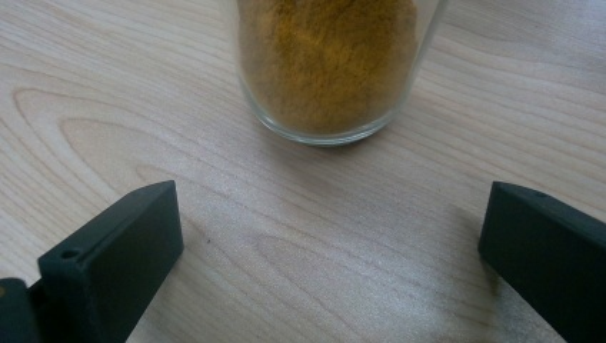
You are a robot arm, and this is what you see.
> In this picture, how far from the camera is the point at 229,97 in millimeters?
101 mm.
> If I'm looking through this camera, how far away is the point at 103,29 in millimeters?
117 mm.
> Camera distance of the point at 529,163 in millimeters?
89 mm.
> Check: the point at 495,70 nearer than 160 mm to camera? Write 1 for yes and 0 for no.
1
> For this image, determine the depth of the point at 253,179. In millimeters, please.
87 mm.
